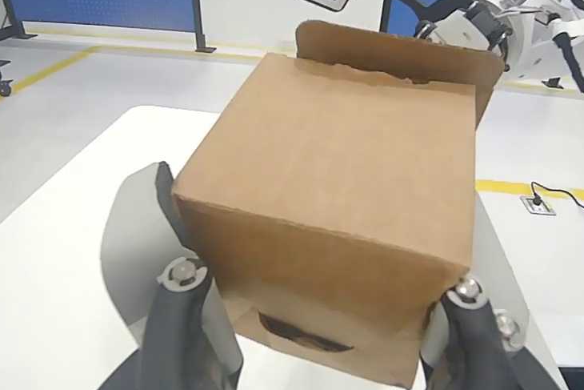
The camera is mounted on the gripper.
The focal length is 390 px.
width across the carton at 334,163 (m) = 0.075
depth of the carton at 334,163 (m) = 0.102
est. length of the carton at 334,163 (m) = 0.114
